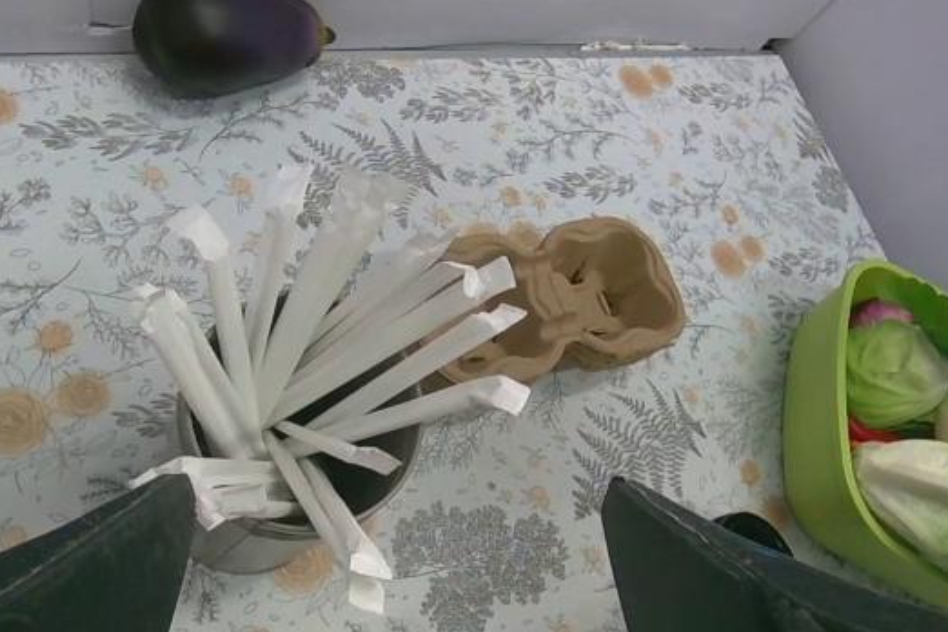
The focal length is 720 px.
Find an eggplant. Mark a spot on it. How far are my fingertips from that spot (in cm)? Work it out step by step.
Where the fingertips would meet: at (398, 494), depth ≈ 14.9 cm
Eggplant: at (215, 33), depth ≈ 45.6 cm
Ahead = object depth - fingertip depth = 45.6 - 14.9 = 30.7 cm
Right of the fingertips ≈ -12.1 cm
Down from the fingertips ≈ -25.9 cm
Total distance = √(ahead² + right² + down²) = √(30.7² + (-12.1)² + (-25.9)²) = 41.9 cm
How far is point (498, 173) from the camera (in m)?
0.596
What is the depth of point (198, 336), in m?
0.267
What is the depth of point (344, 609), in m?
0.432
